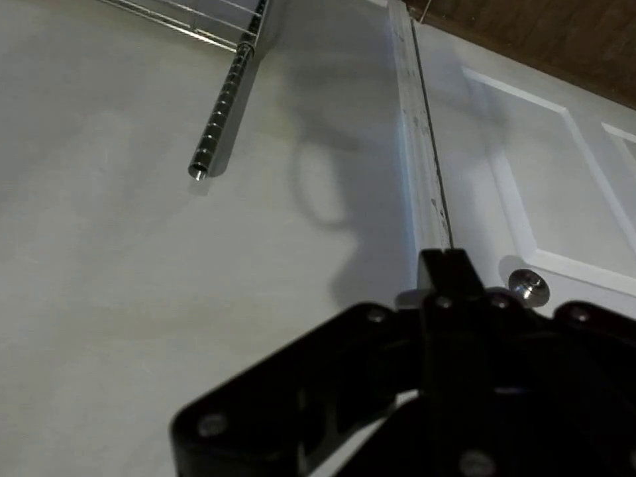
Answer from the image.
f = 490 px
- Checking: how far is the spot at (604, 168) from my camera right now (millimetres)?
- 948 millimetres.
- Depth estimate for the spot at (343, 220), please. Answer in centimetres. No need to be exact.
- 59 centimetres or so.
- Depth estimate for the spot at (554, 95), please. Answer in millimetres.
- It's about 1133 millimetres away.
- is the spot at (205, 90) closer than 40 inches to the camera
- Yes
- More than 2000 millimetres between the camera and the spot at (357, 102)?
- No
